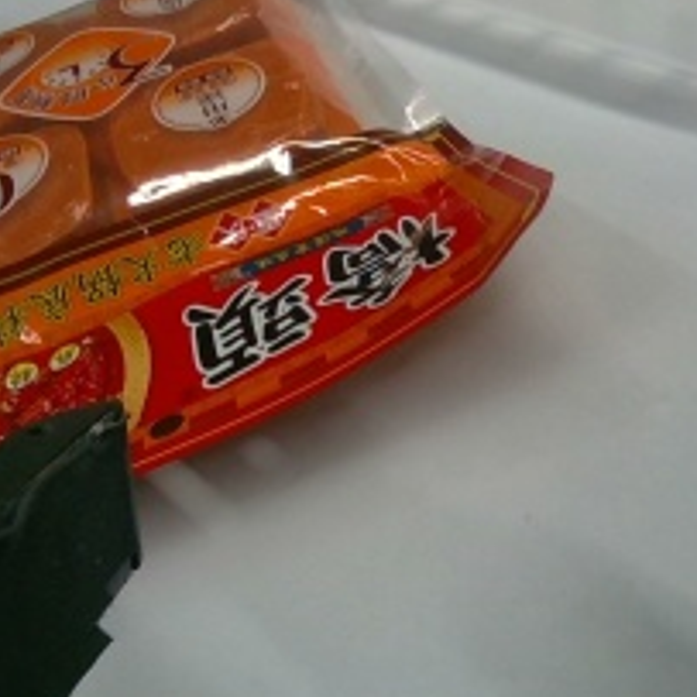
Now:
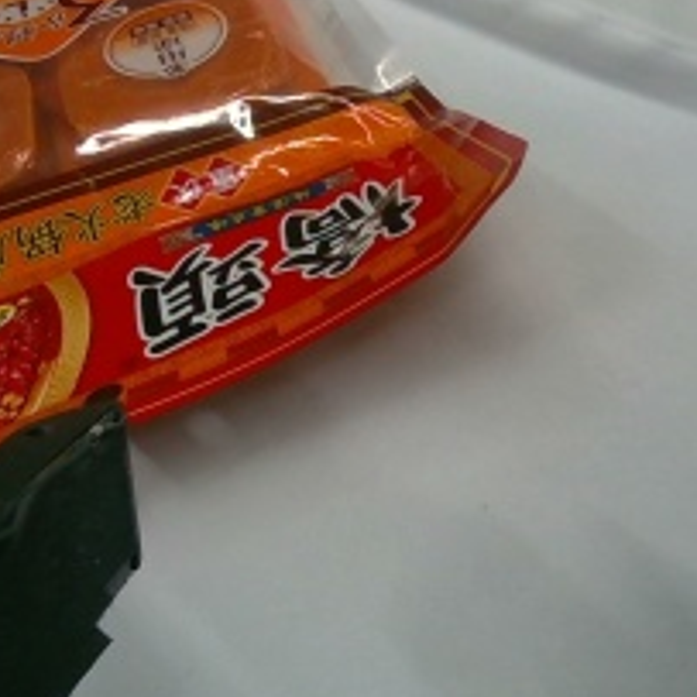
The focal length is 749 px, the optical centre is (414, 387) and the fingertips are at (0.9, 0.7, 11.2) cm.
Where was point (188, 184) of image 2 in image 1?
[234, 226]
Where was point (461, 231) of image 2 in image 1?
[494, 259]
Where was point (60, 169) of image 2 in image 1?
[115, 219]
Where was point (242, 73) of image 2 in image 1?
[280, 122]
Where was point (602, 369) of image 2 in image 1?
[634, 384]
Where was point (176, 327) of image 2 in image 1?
[231, 360]
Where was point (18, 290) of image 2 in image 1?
[81, 331]
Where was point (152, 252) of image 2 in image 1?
[204, 291]
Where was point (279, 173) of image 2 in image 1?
[319, 213]
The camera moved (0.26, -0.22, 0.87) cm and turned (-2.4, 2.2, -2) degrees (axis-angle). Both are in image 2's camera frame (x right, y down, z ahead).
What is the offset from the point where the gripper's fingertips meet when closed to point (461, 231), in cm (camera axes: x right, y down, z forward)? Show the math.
Match in image 1: (494, 259)
Lens distortion: small, but the parallax is too slight for a reliable depth
Depth ≈ 16.1 cm
Right of the camera = (x - centre x) · depth / focal length = (461 - 414) · 16.1 / 749 = 1.0 cm
Down from the camera = (y - centre y) · depth / focal length = (231 - 387) · 16.1 / 749 = -3.4 cm
Offset = (right, down, depth) - fingertips = (1.0, -3.4, 16.1) - (0.9, 0.7, 11.2) = (0.1, -4.1, 4.9) cm
Between the fingers? no
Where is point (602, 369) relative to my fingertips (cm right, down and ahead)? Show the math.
Match in image 1: (634, 384)
Lens distortion: small
Without the rotation = (634, 384) rotated by (2.4, -2.2, 2) degrees = (604, 360)
Shift in y = 360 - 369 = -9 px, too small to triangulate
Depth ≈ 15.7 cm
Right of the camera = (x - centre x) · depth / focal length = (602 - 414) · 15.7 / 749 = 3.9 cm
Down from the camera = (y - centre y) · depth / focal length = (369 - 387) · 15.7 / 749 = -0.4 cm
Offset = (right, down, depth) - fingertips = (3.9, -0.4, 15.7) - (0.9, 0.7, 11.2) = (3.0, -1.1, 4.5) cm
Between the fingers? no
